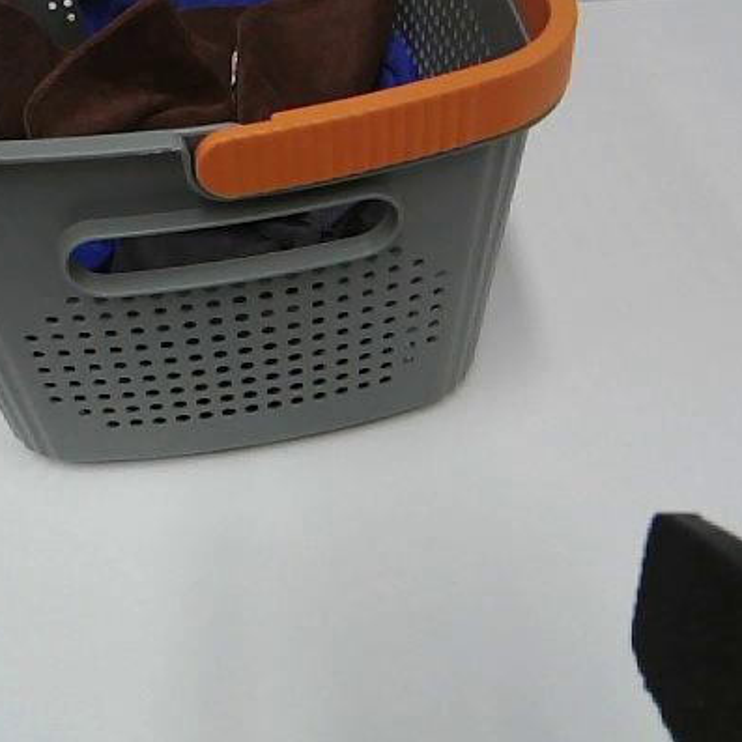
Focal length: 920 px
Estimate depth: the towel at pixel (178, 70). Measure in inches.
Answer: Measured from the camera, the towel at pixel (178, 70) is 19.1 in away.
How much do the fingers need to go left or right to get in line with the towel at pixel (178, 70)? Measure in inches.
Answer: Lining my fingers up with the towel at pixel (178, 70) takes a sideways move of 1.7 in to the left.
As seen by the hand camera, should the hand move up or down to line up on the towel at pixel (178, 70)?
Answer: For pointing at the towel at pixel (178, 70), the required shift in the wrist image is up.
